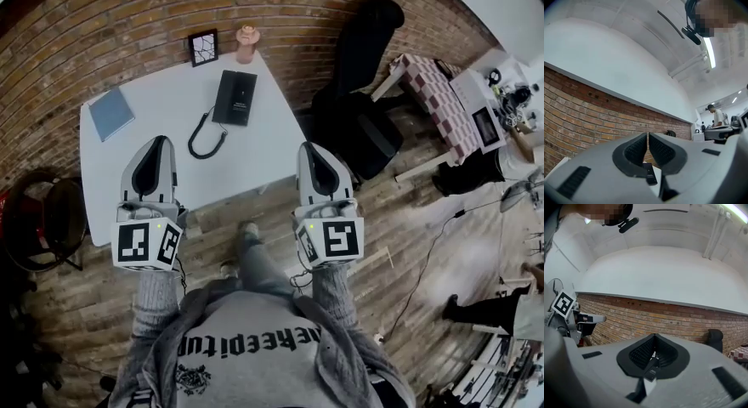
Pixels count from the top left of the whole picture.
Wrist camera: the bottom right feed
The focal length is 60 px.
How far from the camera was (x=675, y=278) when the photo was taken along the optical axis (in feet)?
2.35

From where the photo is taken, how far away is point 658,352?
0.09m

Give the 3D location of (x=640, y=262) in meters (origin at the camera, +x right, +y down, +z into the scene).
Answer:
(-0.131, -0.821, 1.004)

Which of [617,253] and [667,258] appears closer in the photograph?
[667,258]

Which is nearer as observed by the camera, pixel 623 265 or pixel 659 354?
pixel 659 354

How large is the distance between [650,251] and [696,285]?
1272mm

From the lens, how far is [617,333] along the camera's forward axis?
0.77 metres

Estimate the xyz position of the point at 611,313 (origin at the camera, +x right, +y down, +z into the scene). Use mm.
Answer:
(-545, 116, 901)

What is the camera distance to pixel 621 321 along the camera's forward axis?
0.82 m

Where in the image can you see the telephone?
[650, 372]

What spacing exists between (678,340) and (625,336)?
2.648 ft

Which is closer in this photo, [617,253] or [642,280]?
[642,280]

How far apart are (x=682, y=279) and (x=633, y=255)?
128.3 cm

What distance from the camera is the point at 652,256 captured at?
102.0 cm

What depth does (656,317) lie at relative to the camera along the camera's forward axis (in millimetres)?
739

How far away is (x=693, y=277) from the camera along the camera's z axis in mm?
661

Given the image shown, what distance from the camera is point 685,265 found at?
2.543 ft

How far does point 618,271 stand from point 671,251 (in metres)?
1.22
